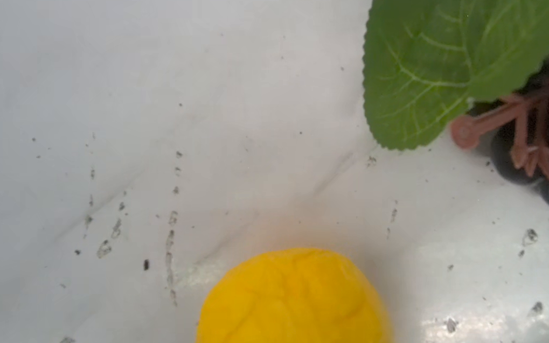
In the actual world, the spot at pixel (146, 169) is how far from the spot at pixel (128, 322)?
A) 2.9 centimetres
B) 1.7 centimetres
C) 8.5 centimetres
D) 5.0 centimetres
D) 5.0 centimetres
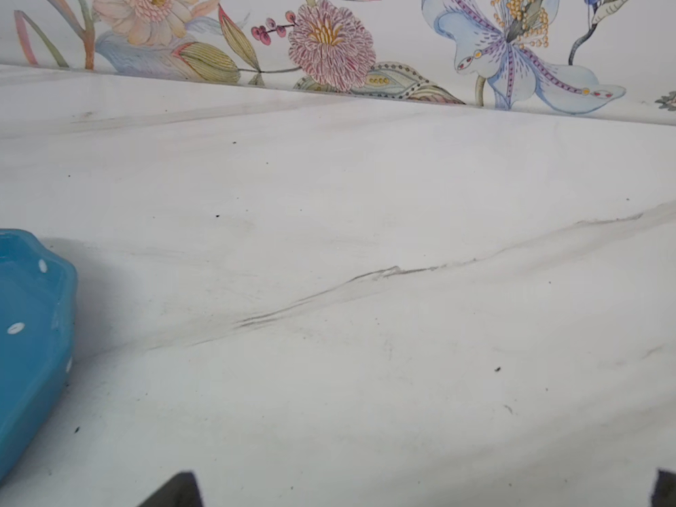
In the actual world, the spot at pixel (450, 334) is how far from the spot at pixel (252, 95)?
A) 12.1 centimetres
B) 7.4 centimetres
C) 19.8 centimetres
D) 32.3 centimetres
D) 32.3 centimetres
